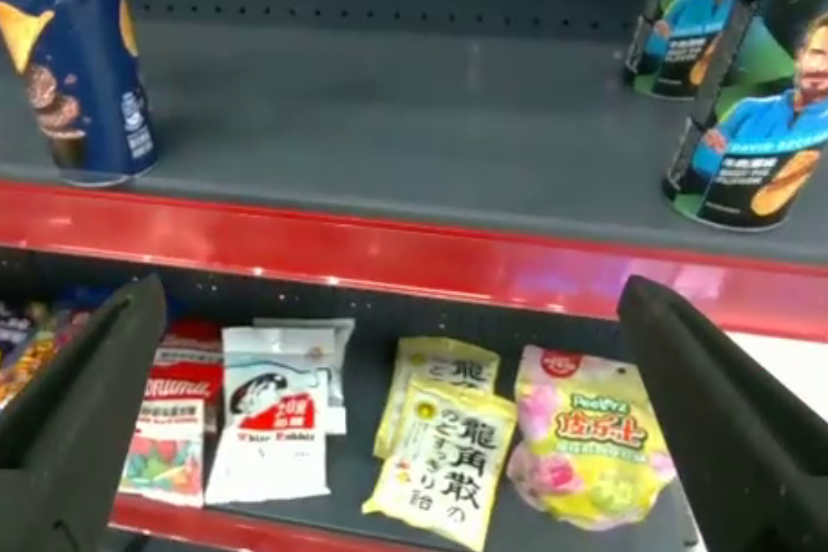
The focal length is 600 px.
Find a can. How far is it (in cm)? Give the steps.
Pixel: (65, 28)
Edge pixels: (28, 94), (138, 64)
Apparent size = √((138 − 28)² + (94 − 64)²) = 114 px
True size ≈ 5.9 cm
Depth = focal length × true size ÷ apparent size = 600 × 5.9 ÷ 114 = 31.1 cm
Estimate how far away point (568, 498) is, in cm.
61.7
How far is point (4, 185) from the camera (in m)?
0.370
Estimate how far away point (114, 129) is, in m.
0.326
